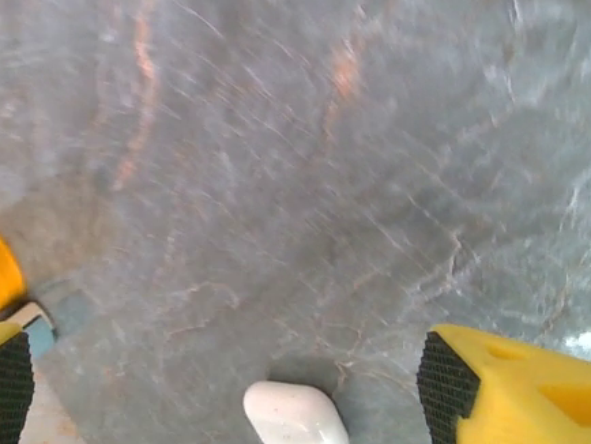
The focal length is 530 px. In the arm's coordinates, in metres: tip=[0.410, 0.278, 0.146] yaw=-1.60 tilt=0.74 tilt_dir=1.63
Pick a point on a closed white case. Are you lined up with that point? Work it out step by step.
Closed white case: pixel (296, 422)
Spot straight below the gripper: (479, 115)
Gap right in the picture ~ -0.044 m
Gap up in the picture ~ -0.182 m
Picture right, in the arm's axes = (cos(yaw), sin(yaw)) = (cos(-1.60), sin(-1.60)) = (-0.029, -1.000)
Picture up, in the arm's axes = (-sin(yaw), cos(yaw)) = (1.000, -0.029)
Move = gap right * picture right + gap up * picture up = -0.044 * (-0.029, -1.000) + (-0.182) * (1.000, -0.029) = (-0.181, 0.049) m
New position = tip + move = (0.410, 0.278) + (-0.181, 0.049) = (0.229, 0.327) m
Distance to move = sqrt((-0.181)**2 + 0.049**2) = 0.188 m
Lined up (within 0.02 m)? 0.188 >= 0.02, so no
